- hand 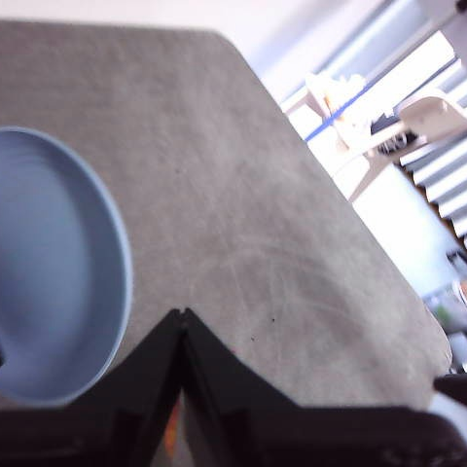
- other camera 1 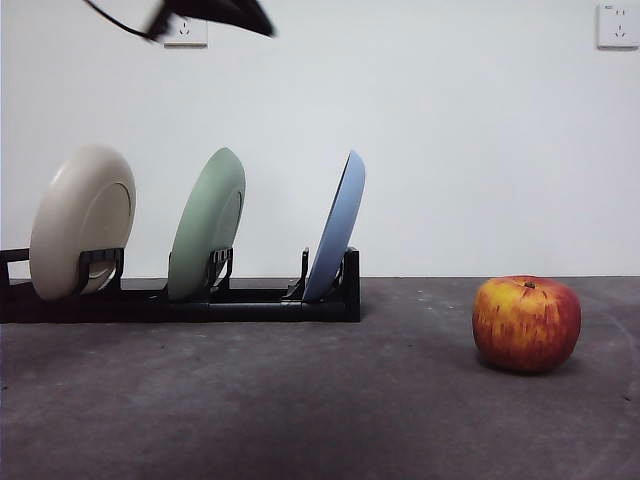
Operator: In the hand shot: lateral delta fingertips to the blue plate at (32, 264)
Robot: left by 4.6 in
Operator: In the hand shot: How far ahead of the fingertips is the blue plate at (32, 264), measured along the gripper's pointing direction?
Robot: roughly 8.4 in
